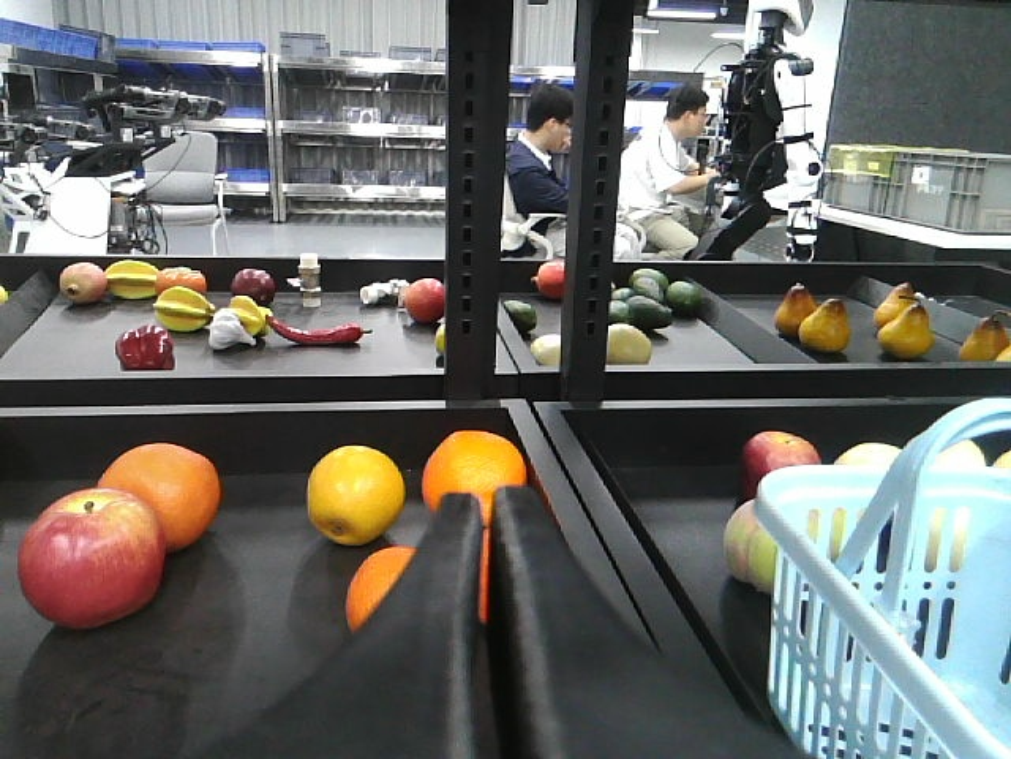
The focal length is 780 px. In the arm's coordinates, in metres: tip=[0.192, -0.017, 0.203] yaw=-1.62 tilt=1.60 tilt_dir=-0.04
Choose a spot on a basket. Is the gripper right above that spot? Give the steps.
Basket: at (890, 649)
Going straight down, the gripper lands: below the picture
Offset right in the picture ≈ 0.183 m
Offset up in the picture ≈ 0.166 m
Picture right, in the arm's axes = (cos(yaw), sin(yaw)) = (cos(-1.62), sin(-1.62)) = (-0.049, -0.999)
Picture up, in the arm's axes = (-sin(yaw), cos(yaw)) = (0.999, -0.049)
Move = offset right * picture right + offset up * picture up = 0.183 * (-0.049, -0.999) + 0.166 * (0.999, -0.049) = (0.157, -0.191) m
New position = tip + move = (0.192, -0.017) + (0.157, -0.191) = (0.349, -0.208) m
Distance to move = sqrt(0.157^2 + (-0.191)^2) = 0.247 m
Lined up (within 0.02 m)? 0.247 >= 0.02, so no
